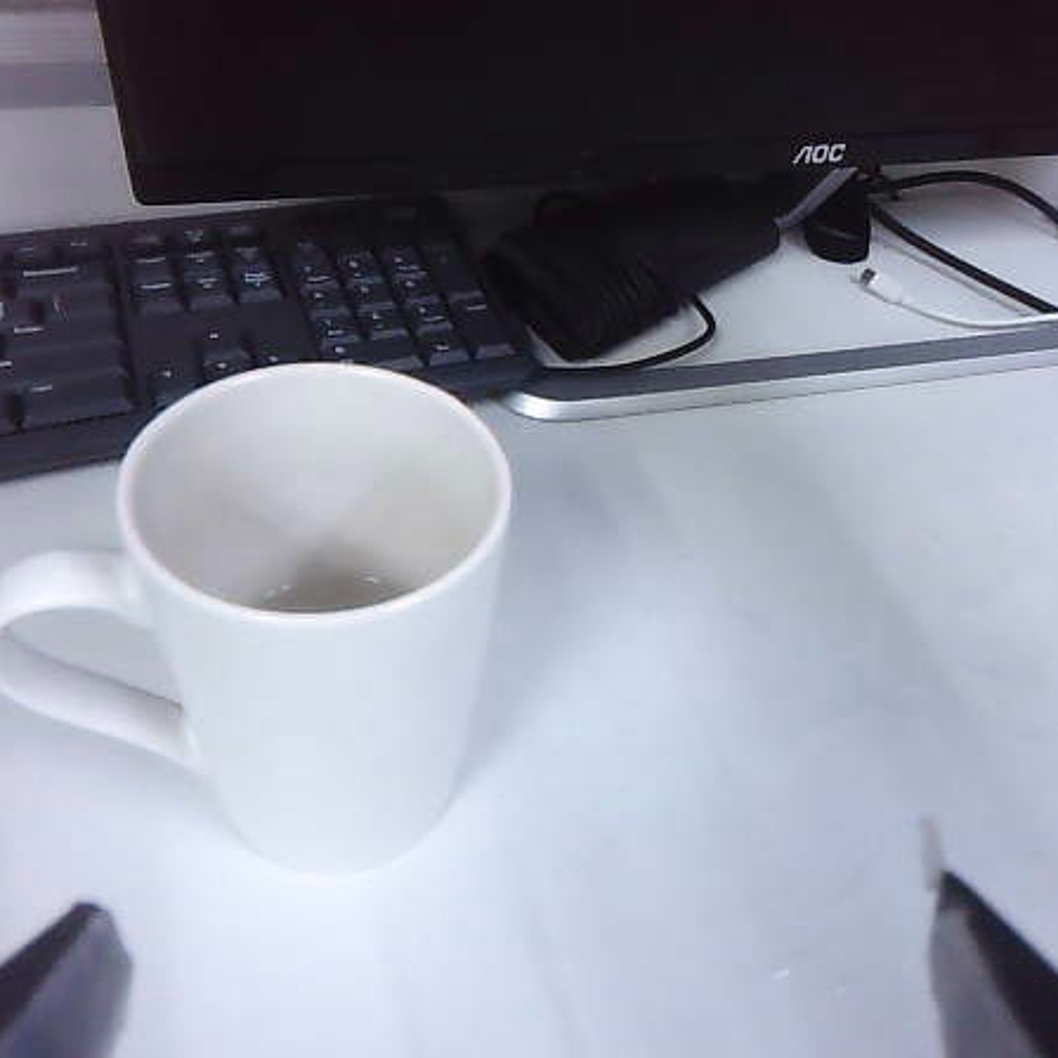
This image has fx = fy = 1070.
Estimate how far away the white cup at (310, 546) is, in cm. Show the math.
Physical size ≈ 12.2 cm
Edge pixels: (178, 761), (414, 380)
Apparent size = sqrt((414 - 178)^2 + (761 - 380)^2) = 448 px
Distance from the camera = focal length * physical size / apparent size = 1070 * 12.2 / 448 = 29.1 cm
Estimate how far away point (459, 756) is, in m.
0.302
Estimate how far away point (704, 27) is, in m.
0.390
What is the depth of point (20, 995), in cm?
8.1
